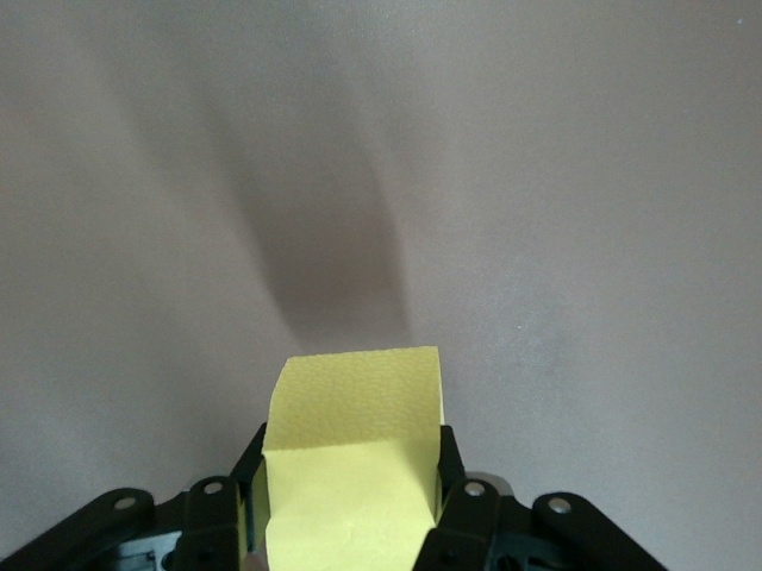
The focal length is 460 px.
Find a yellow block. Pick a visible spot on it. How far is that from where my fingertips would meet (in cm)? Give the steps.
Where the fingertips would meet: at (355, 464), depth ≈ 16.4 cm
Yellow block: at (355, 416), depth ≈ 14.0 cm
Forward = object depth - fingertip depth = 14.0 - 16.4 = -2.4 cm
Right of the fingertips ≈ 0.1 cm
Down from the fingertips ≈ -2.4 cm
Straight-line distance = √(forward² + right² + down²) = √((-2.4)² + 0.1² + (-2.4)²) = 3.4 cm
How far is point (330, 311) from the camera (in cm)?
25.4
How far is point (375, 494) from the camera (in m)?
0.134
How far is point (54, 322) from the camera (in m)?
0.269
